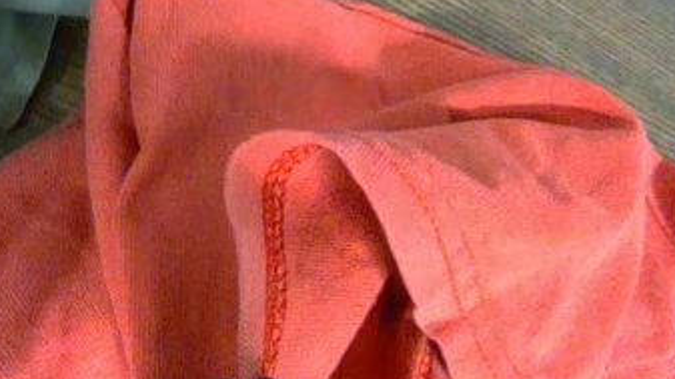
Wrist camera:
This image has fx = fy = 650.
Quick one: depth of the spot at pixel (543, 257)? Round it. Write numbers in words.
=> Fifteen centimetres
Need to know if the spot at pixel (633, 201) is further from the camera than the spot at pixel (41, 331).
=> Yes
Farther one, the spot at pixel (427, 373) or the spot at pixel (339, 31)?
=> The spot at pixel (339, 31)
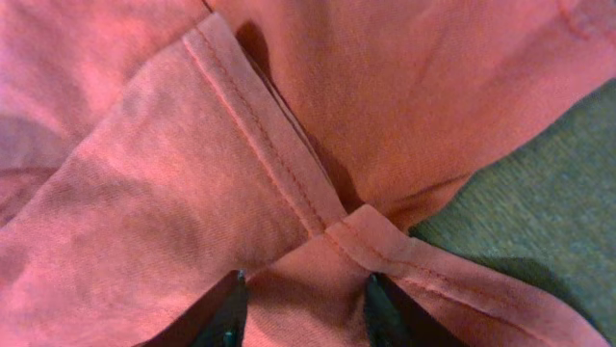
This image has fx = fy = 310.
Quick one: depth of the spot at pixel (249, 224)? Round it. Write numbers in words.
=> Ten centimetres
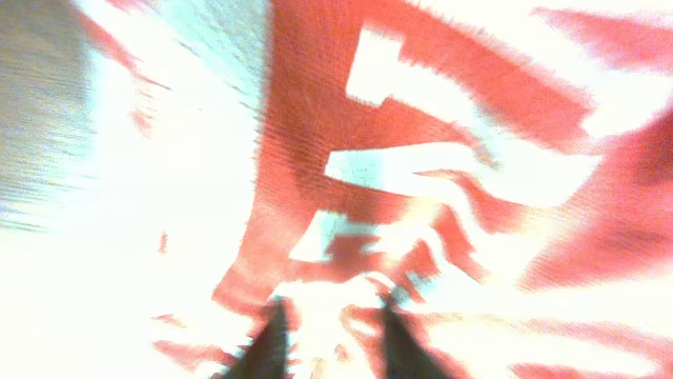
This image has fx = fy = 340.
Quick one: depth of the spot at pixel (32, 171)? Round it. Write numbers in words.
=> Twelve centimetres
